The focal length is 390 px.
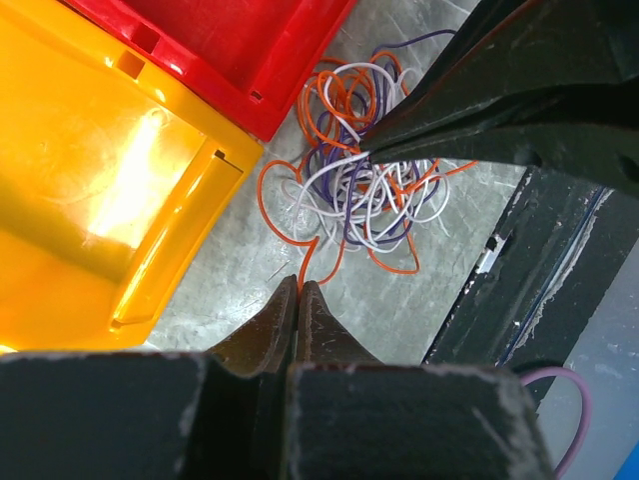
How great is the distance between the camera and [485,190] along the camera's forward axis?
0.260 m

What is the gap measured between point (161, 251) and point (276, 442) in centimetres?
13.5

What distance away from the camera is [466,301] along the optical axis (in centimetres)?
28.0

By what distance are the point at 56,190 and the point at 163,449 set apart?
0.213 meters

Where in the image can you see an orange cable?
(305, 260)

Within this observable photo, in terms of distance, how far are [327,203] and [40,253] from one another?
0.514ft

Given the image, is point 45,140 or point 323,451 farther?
point 45,140

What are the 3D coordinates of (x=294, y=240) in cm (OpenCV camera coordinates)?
(-1.5, -0.1, 23.8)

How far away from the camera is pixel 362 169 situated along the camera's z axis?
22.4 cm

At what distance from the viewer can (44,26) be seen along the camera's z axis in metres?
0.119

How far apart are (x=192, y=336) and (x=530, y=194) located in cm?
24.4

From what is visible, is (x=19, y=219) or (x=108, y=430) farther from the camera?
(x=19, y=219)

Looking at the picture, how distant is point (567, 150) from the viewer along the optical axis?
99 millimetres

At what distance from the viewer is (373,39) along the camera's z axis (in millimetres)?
218

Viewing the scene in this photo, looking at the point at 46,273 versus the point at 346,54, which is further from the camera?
the point at 346,54

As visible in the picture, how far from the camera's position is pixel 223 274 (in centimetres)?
23.3

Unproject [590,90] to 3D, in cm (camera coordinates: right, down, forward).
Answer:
(6.3, -3.5, 9.0)

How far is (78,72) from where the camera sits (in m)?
0.187
